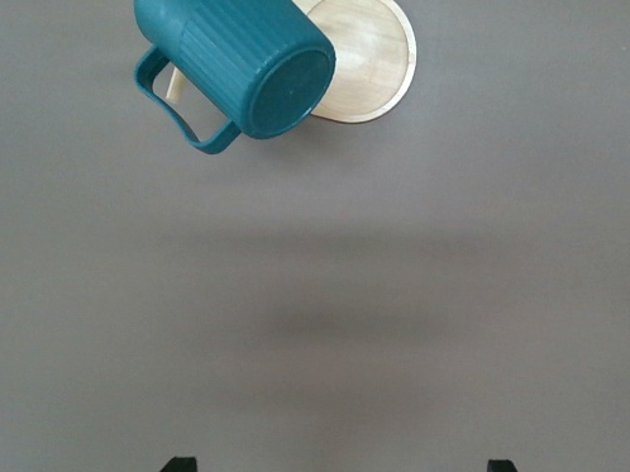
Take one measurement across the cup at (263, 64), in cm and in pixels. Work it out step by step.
True size: about 12.6 cm
Endpoints: (138, 64), (334, 64)
Size in the image = 334 - 138 = 196 px
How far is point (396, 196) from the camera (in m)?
0.566
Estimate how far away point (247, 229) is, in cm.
57.1
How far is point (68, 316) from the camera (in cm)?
59.4
